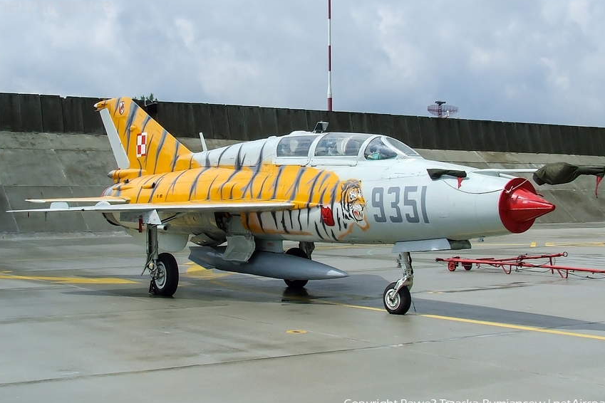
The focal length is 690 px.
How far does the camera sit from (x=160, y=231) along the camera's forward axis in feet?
43.2

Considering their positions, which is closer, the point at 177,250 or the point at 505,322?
the point at 505,322

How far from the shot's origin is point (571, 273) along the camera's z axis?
15.3 m

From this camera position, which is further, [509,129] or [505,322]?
[509,129]

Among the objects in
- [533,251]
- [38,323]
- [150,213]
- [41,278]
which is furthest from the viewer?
[533,251]

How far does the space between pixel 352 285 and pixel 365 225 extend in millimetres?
3785

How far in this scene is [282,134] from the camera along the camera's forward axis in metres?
38.5

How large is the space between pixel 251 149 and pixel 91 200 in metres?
3.69

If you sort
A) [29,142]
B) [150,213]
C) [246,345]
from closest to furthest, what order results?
[246,345], [150,213], [29,142]

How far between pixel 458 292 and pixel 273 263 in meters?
3.35

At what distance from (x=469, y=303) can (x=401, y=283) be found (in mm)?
1849

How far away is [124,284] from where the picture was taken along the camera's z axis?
13714 mm

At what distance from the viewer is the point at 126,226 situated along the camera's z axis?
1356 centimetres

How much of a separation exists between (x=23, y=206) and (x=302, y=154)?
21250 mm

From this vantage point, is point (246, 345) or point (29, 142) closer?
point (246, 345)

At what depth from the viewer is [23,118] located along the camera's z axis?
110ft

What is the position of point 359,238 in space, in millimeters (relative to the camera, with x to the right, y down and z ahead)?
(843, 543, 10213)

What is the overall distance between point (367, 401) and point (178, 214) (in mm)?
7415

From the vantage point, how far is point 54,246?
908 inches

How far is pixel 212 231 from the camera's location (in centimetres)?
1281

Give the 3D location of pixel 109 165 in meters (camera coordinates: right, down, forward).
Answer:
(-9.30, -1.73, 33.21)

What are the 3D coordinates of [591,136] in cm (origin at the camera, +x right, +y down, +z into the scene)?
(2112, -477, 5047)

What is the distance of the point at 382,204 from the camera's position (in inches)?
377
